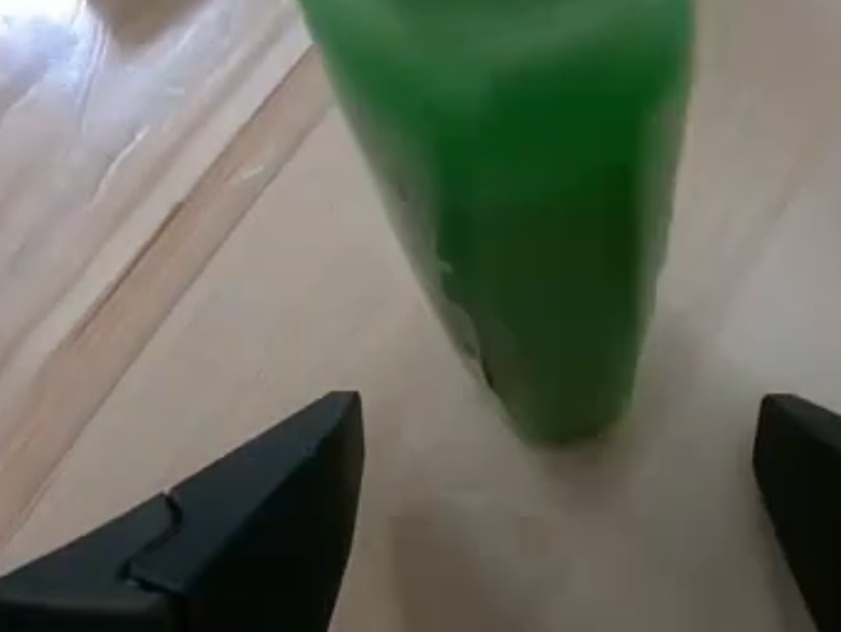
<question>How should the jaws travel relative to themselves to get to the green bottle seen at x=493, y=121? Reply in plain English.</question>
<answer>0.9 centimeters to the left, 4.8 centimeters up and 4.5 centimeters back to get there.</answer>
